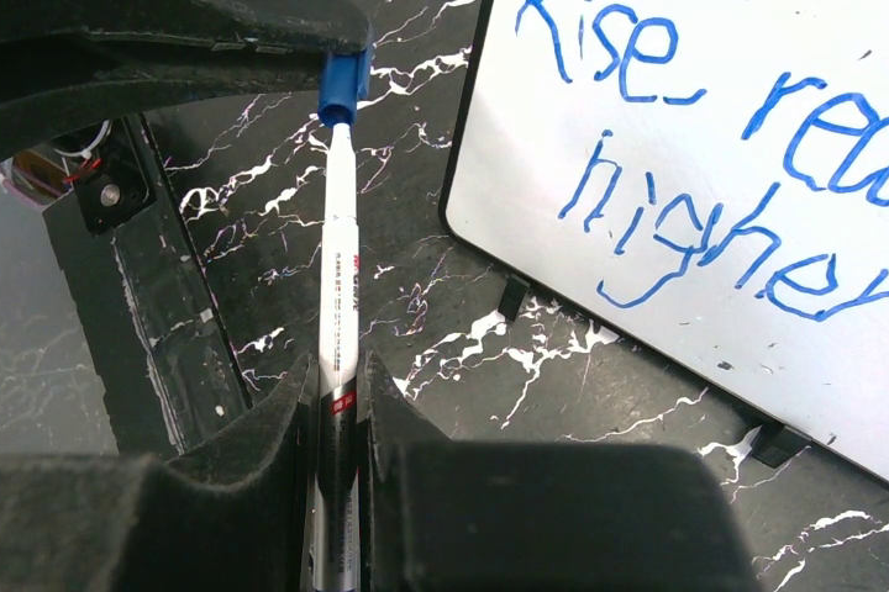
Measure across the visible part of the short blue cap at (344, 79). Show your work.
Actual size ≈ 2.0 cm
Edges: (339, 123), (348, 54)
Size in pixels = √((348 − 339)² + (123 − 54)²) = 70 px
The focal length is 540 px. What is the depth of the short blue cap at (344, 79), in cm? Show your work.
Distance = focal length × actual size ÷ size in pixels = 540 × 2.0 ÷ 70 = 15.4 cm
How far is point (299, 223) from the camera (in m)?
0.411
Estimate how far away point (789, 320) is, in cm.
24.1
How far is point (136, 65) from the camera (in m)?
0.126
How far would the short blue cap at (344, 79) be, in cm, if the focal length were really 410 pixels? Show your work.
Distance = focal length × actual size ÷ size in pixels = 410 × 2.0 ÷ 70 = 11.7 cm
